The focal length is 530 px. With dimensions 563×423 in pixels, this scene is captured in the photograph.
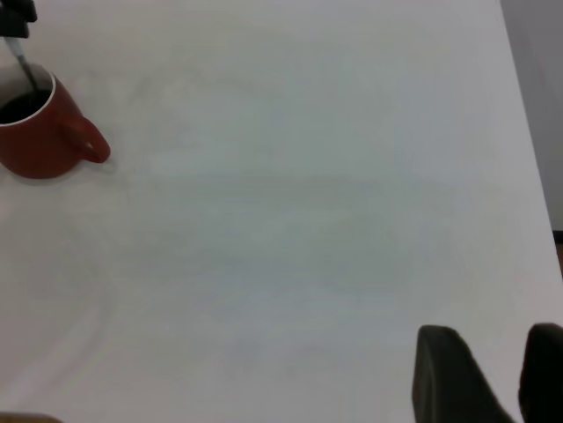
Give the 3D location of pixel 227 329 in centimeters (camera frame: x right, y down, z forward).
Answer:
(-4.4, 10.1, 47.9)

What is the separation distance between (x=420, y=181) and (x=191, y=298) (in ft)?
0.860

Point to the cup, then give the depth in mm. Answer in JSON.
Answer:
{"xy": [44, 141], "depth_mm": 516}

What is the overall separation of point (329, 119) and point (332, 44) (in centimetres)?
11.5

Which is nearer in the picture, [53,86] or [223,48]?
[53,86]

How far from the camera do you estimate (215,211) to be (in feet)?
1.759

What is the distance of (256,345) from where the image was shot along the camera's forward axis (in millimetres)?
472

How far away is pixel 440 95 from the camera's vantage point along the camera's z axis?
0.617 m

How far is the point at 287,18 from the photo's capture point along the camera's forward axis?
672mm

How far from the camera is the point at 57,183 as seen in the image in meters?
0.550

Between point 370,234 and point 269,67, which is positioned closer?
point 370,234

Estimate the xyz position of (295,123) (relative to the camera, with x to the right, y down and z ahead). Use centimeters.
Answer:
(2.0, -10.2, 59.2)

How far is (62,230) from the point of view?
0.525m

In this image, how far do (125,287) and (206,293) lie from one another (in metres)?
0.075

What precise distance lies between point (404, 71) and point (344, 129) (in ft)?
0.376

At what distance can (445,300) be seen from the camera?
49.7cm

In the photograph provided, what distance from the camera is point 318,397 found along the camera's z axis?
17.82 inches
